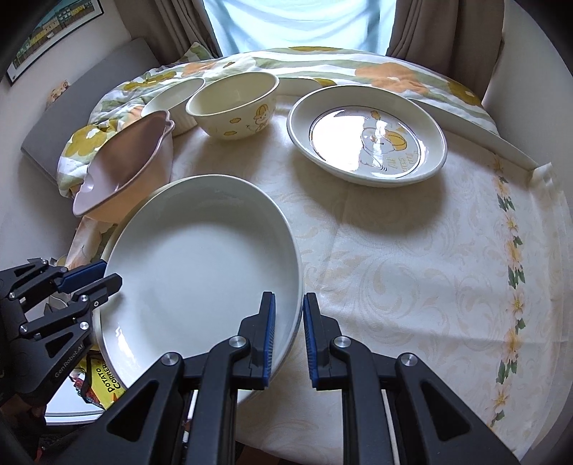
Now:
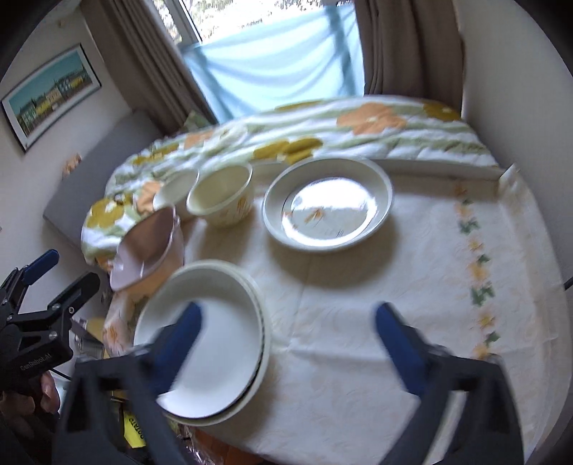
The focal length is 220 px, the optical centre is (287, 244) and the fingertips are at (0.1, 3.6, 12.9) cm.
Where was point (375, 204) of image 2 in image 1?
[423, 149]
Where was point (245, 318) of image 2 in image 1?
[260, 252]
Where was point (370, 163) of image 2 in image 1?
[418, 105]
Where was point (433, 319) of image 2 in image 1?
[478, 291]
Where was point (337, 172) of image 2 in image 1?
[378, 105]
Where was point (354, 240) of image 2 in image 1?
[403, 180]
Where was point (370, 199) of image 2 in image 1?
[417, 142]
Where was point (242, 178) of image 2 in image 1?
[264, 85]
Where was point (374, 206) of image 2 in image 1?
[423, 151]
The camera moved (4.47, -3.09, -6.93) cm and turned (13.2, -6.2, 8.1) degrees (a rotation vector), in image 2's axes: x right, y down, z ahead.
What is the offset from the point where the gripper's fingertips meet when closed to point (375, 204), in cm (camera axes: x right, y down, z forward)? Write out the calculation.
Same point in image 1: (423, 149)
Lens distortion: too large to triangulate
Depth: about 28.2 cm
Right of the camera: about 12.0 cm
Down from the camera: about -5.5 cm
From the fingertips = (right, down, depth) - fingertips = (12.0, -5.5, 28.2) - (0.1, 3.6, 12.9) = (11.9, -9.1, 15.3) cm
Between the fingers? no
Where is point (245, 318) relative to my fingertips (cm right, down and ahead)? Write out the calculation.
Same point in image 1: (260, 252)
Lens distortion: small
Corrected for the turn = (260, 252) rotated by (-13.2, 6.2, -8.1) degrees = (289, 306)
Disparity in x = 289 - 245 = 44 px
Pixels from centre = 289 - 287 = 2 px
Depth = (focal length * move right - pixels from centre * move ahead) / disparity = (220 * 4.47 - 2 * (-6.93)) / 44 = (983.4 - (-13.86)) / 44 = 997.26 / 44 = 22.7 cm
Right of the camera: about -4.6 cm
Down from the camera: about 8.2 cm
From the fingertips = (right, down, depth) - fingertips = (-4.6, 8.2, 22.7) - (0.1, 3.6, 12.9) = (-4.7, 4.6, 9.8) cm
Between the fingers? no
